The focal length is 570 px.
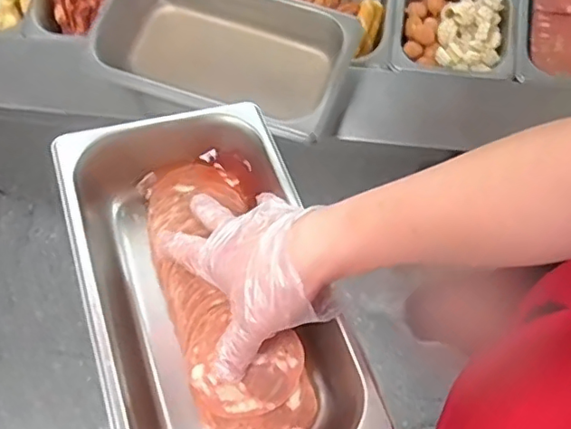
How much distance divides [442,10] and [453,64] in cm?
8.8

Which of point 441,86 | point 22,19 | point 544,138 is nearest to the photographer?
point 544,138

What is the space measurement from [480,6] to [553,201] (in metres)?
0.578

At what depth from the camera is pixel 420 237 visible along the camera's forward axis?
14.18 inches

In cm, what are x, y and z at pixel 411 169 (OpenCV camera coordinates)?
(18.0, -6.4, 79.9)

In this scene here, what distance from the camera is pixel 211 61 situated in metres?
0.816

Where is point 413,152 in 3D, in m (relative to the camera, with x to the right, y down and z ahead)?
(0.179, -0.087, 0.777)

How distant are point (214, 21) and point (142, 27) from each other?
95mm

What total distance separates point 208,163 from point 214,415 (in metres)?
0.231

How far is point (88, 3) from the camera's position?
0.932 meters

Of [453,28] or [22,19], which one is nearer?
[453,28]

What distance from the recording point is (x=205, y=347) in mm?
451

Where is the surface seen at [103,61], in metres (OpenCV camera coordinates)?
(-0.229, -0.198, 0.776)

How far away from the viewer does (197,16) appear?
2.663 feet

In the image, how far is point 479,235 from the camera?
35.3 centimetres

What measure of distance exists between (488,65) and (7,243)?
137.6 centimetres

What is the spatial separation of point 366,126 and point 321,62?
0.106 m

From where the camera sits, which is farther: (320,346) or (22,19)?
(22,19)

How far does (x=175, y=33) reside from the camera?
0.818 metres

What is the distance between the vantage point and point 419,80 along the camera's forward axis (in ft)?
2.462

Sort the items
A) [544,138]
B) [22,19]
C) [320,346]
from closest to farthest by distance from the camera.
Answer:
[544,138], [320,346], [22,19]

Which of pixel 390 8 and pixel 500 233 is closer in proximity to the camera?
pixel 500 233

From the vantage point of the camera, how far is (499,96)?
0.741m
